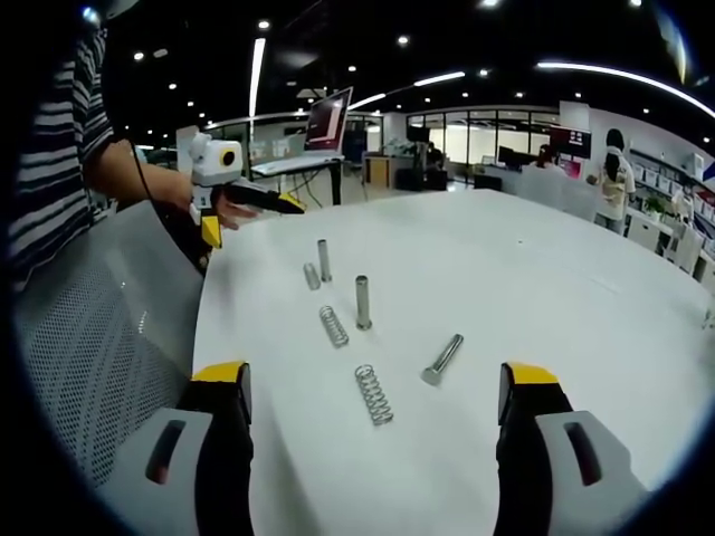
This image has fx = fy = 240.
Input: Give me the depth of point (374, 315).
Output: 261 mm
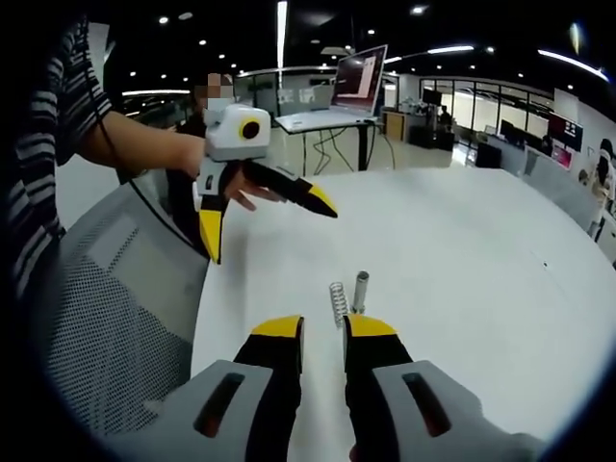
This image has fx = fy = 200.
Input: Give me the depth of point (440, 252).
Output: 276 mm
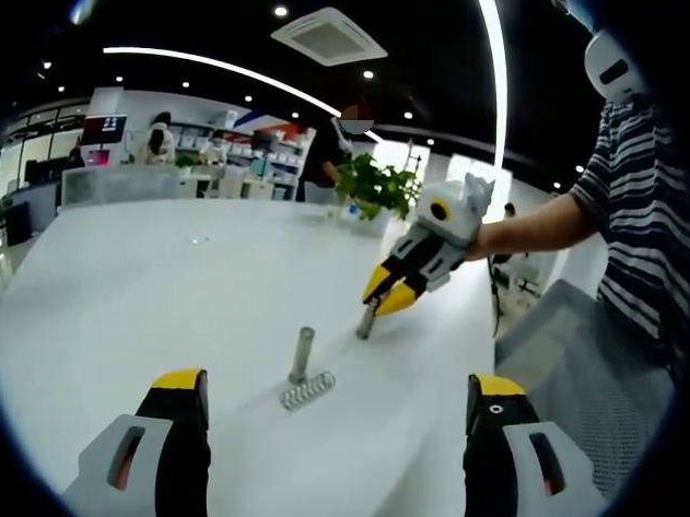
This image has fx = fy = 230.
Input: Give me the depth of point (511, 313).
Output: 2647 mm
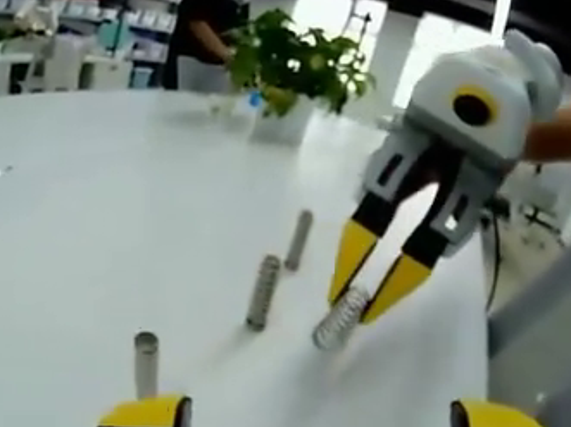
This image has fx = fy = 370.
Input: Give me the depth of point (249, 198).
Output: 493 mm
